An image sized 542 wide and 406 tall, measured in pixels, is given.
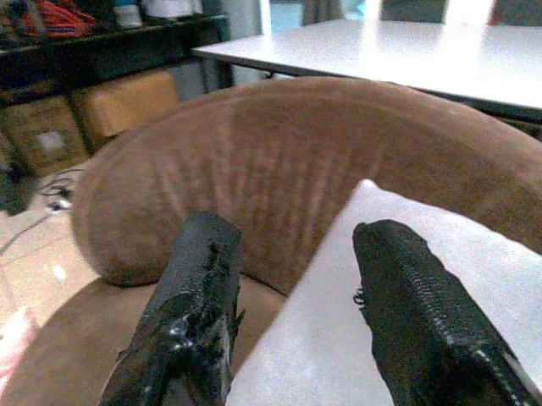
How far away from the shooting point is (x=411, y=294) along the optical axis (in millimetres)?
68

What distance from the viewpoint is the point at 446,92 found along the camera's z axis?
54.4 centimetres

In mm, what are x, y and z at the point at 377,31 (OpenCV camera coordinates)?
(306, -492, 1006)

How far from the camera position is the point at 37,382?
52.5 cm

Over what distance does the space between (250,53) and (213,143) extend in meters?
0.364

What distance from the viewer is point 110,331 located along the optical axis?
0.588 m

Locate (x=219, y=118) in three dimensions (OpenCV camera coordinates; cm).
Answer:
(-9.8, -15.1, 64.1)

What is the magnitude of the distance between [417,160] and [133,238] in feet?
1.678

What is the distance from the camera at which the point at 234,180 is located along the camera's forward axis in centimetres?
63.3

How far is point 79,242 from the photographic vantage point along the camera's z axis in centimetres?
64.2

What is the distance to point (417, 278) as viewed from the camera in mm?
69

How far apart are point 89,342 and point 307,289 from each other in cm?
43.4

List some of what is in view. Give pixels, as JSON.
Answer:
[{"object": "pillow", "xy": [339, 338]}]

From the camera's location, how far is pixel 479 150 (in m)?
0.422

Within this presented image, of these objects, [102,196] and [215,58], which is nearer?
[102,196]

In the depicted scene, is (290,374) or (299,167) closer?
(290,374)

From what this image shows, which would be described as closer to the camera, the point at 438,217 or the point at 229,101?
the point at 438,217

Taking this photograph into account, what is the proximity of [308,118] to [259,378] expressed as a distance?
39.2cm
